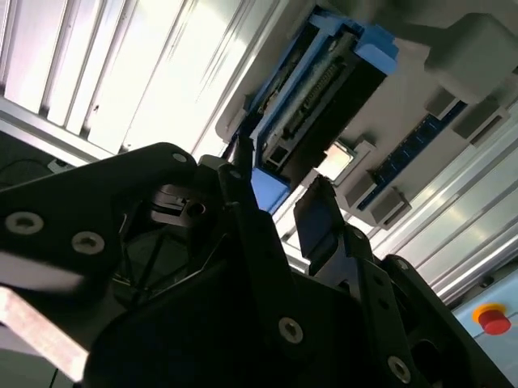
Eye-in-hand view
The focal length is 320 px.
Verify: width of the red button at (495, 323) > 5 centimeters? Answer: no
The red button at (495, 323) — depth in centimeters? Answer: 36.4
